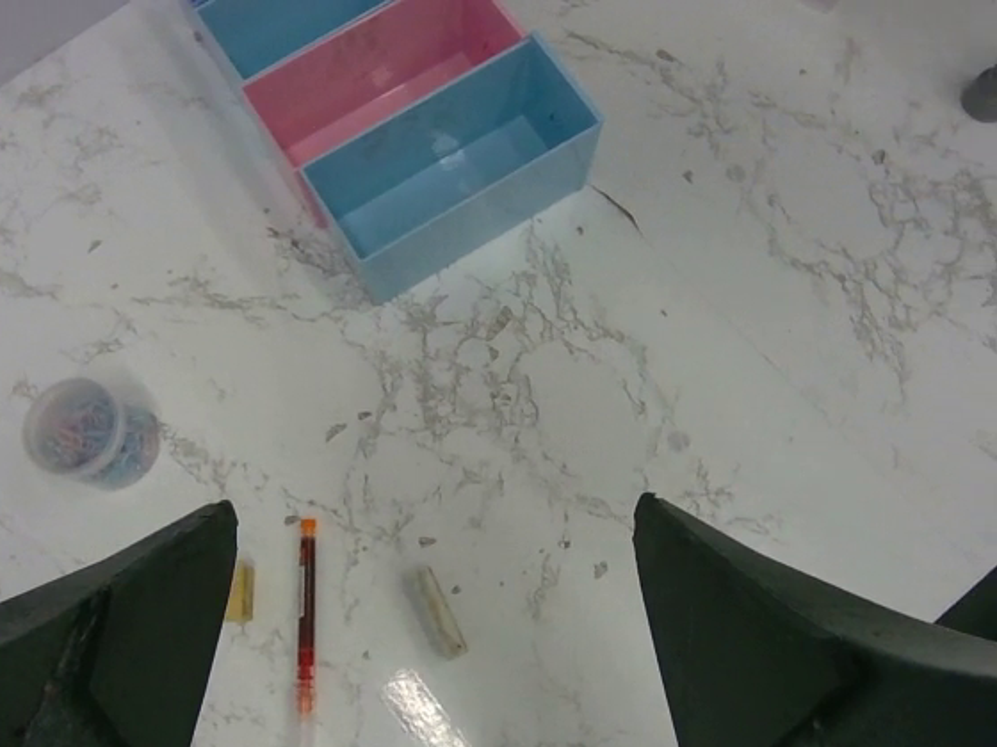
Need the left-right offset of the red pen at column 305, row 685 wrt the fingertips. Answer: left by 76 mm
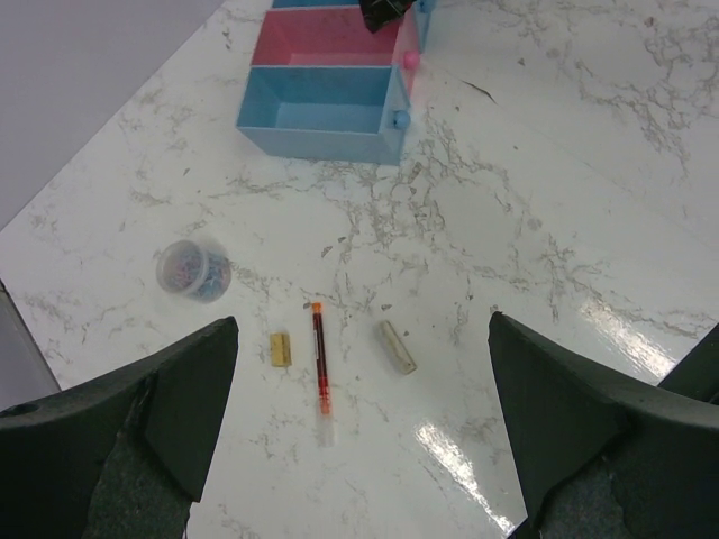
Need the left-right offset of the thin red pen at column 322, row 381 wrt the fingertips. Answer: left by 40 mm
